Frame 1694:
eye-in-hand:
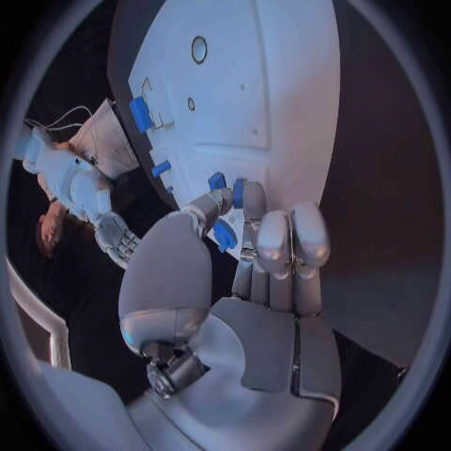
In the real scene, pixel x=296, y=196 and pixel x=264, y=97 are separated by 7 cm, point to point.
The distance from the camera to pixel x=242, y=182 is 12 cm.
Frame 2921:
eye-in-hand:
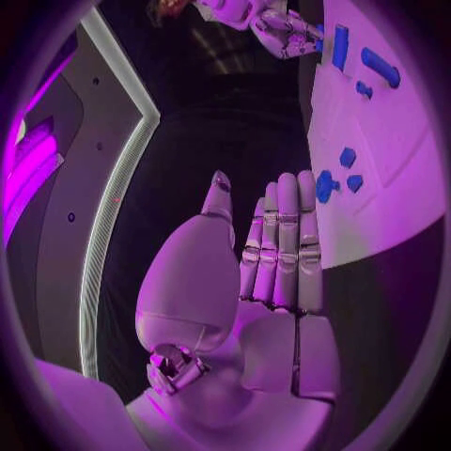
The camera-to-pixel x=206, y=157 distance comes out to 94 cm.
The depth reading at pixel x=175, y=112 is 145 cm.
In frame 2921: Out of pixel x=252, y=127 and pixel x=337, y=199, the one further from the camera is pixel x=252, y=127.
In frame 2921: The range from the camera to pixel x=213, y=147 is 95 cm.
